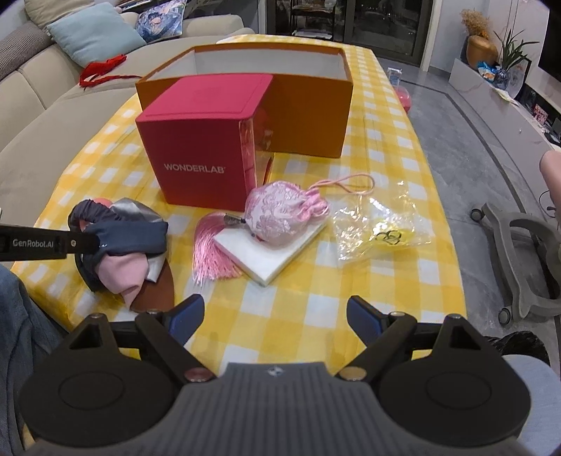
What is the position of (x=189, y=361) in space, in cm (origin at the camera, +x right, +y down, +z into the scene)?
(-2.3, 3.3, 6.2)

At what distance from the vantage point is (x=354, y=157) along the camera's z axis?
1.137 ft

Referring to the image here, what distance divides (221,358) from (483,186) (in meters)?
1.277

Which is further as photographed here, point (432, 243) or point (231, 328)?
point (432, 243)

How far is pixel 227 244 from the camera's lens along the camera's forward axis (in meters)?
0.242

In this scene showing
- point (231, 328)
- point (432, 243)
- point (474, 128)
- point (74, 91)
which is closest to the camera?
point (231, 328)

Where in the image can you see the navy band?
(133,239)

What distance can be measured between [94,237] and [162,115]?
0.410 feet

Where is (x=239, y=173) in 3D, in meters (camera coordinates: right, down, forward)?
(-0.035, -0.060, 0.241)

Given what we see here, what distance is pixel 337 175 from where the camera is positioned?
1.056 ft

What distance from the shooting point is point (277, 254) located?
0.234 m

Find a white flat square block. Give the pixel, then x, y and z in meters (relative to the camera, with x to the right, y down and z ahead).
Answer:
(274, 260), at (-0.003, 0.020, 0.231)

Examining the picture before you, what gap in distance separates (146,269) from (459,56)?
3.054 m

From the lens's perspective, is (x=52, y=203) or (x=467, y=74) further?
(x=467, y=74)

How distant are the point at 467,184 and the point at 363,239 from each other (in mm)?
1028

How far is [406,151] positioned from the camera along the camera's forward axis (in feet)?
1.198

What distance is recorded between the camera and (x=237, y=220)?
24.3 cm

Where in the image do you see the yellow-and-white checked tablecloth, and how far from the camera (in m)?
[298, 316], 0.216 m

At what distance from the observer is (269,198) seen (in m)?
0.236

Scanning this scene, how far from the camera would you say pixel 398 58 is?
2.056 metres
